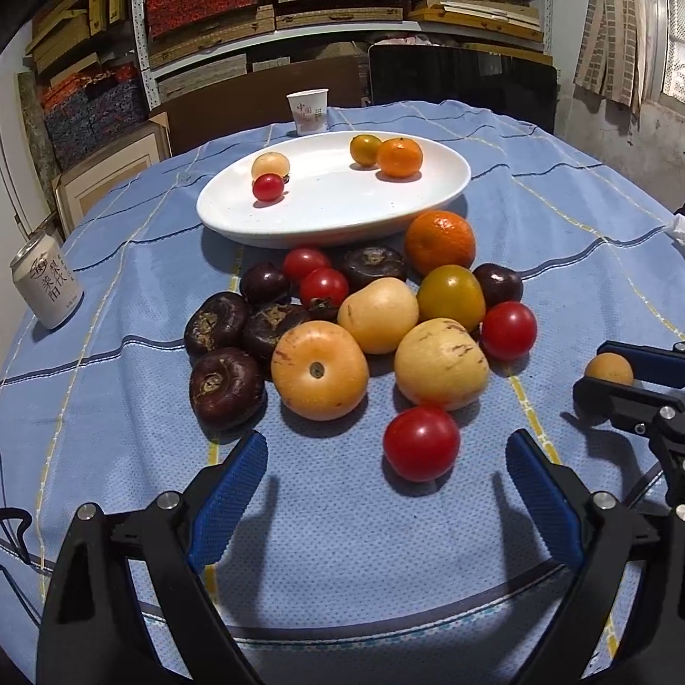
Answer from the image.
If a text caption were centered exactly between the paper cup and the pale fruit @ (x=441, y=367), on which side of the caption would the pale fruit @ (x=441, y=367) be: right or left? right
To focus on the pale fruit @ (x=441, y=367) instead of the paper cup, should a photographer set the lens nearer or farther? nearer
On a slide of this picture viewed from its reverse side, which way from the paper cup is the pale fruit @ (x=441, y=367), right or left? left
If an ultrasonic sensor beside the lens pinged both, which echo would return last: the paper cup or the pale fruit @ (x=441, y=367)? the paper cup
